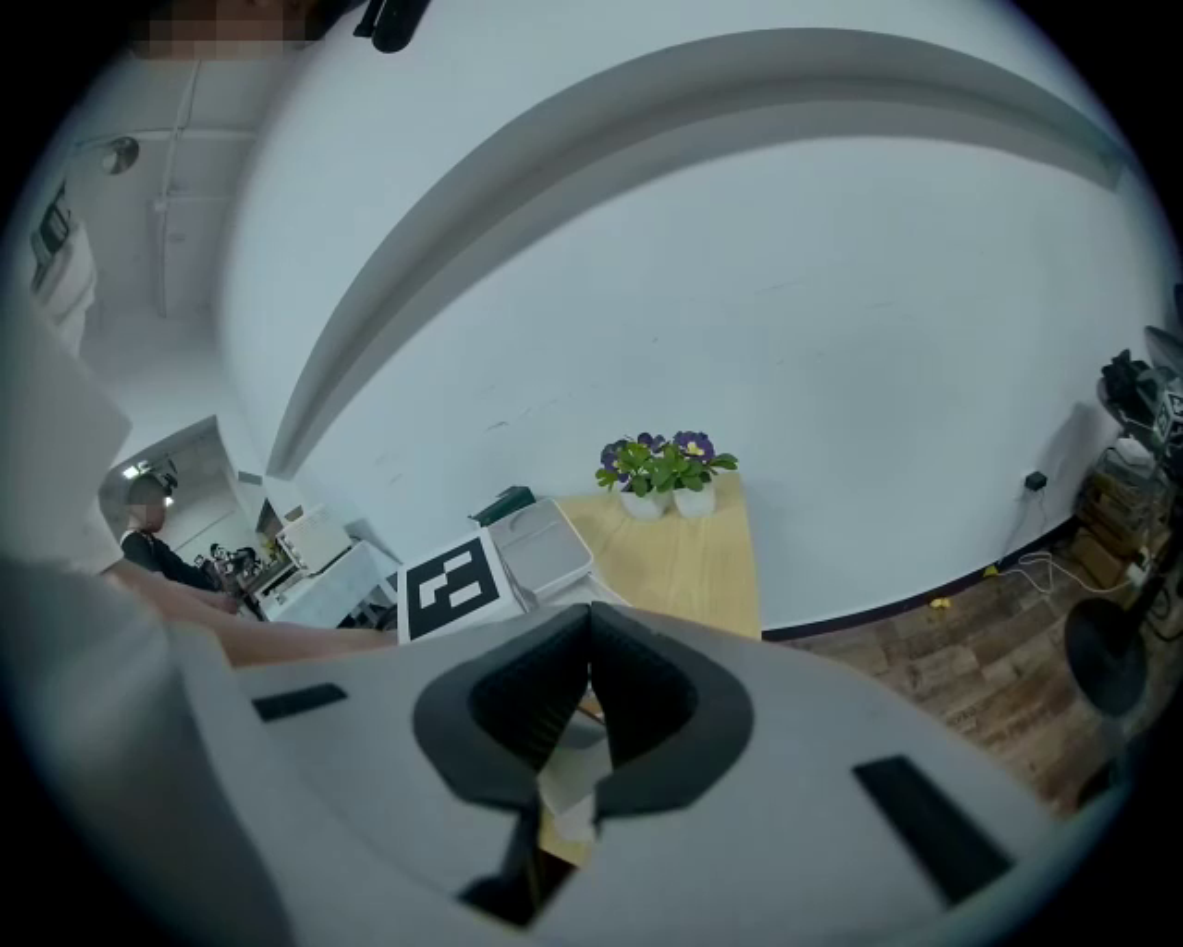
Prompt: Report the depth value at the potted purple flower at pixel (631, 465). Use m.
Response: 0.460 metres

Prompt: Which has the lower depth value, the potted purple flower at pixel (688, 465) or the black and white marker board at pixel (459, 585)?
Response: the black and white marker board

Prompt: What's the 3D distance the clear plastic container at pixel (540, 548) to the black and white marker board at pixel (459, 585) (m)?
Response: 0.273 metres

